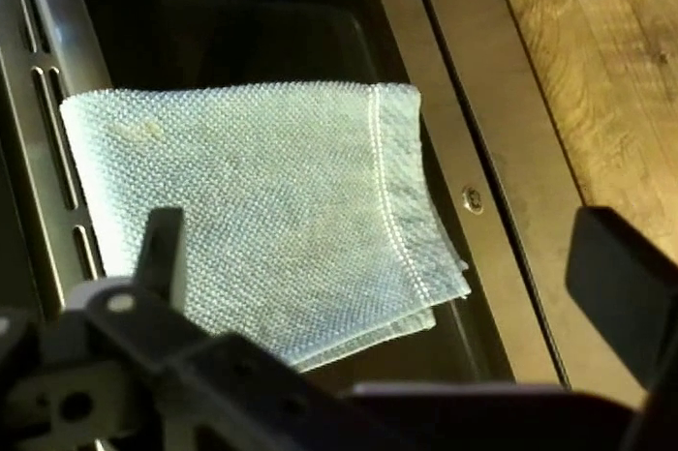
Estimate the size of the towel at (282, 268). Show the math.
Actual span ≈ 21.0 cm
Edge pixels: (235, 87), (308, 368)
Span in pixels = √((308 - 235)² + (368 - 87)²) = 290 px
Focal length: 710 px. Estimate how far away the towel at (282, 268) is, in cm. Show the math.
Depth = focal length × actual span / span in pixels = 710 × 21.0 / 290 = 51.4 cm
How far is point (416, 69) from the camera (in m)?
0.868
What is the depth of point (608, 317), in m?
0.144
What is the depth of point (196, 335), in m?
0.100
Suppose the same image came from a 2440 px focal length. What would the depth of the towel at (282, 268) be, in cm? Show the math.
Depth = focal length × actual span / span in pixels = 2440 × 21.0 / 290 = 176.7 cm
